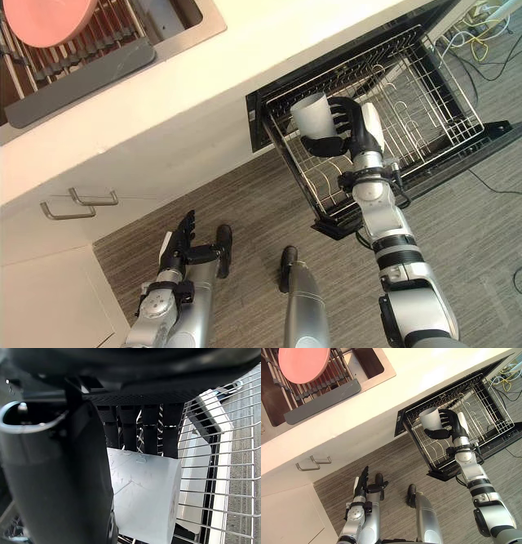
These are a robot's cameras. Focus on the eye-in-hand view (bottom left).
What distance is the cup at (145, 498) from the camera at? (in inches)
3.8
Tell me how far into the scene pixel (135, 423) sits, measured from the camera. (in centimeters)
12.9
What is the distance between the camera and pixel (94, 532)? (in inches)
2.5
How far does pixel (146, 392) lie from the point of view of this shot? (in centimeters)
6.1
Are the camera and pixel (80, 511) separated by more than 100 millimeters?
No
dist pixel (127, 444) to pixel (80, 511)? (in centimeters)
9.1
